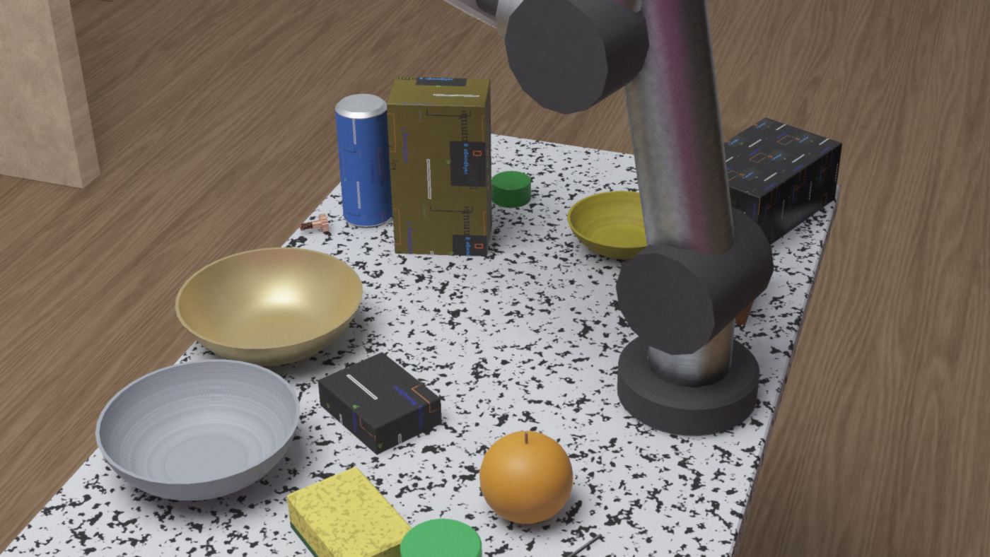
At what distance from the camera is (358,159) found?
4.780 feet

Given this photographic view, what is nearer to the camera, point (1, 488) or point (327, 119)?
point (1, 488)

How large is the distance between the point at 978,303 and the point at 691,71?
169.2 cm

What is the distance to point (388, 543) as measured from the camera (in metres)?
1.050

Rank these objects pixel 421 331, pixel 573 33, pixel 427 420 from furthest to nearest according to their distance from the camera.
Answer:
pixel 421 331 > pixel 427 420 > pixel 573 33

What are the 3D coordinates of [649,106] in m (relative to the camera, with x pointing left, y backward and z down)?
(-0.118, -1.095, -0.132)

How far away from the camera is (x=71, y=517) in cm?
112.6

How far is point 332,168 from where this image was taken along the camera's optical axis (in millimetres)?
3061

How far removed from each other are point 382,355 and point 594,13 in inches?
15.24

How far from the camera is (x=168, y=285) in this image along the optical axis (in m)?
2.673

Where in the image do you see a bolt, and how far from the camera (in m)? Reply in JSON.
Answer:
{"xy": [317, 224], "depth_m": 1.490}

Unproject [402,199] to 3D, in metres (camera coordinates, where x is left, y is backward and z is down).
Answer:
(0.092, -1.425, -0.079)

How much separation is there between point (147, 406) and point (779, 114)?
91.16 inches

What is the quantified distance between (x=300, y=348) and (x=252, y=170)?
6.115 feet

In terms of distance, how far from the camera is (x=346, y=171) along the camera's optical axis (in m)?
1.472

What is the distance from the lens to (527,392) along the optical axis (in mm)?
1259

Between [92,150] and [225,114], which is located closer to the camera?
[92,150]

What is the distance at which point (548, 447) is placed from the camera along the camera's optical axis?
1.093m
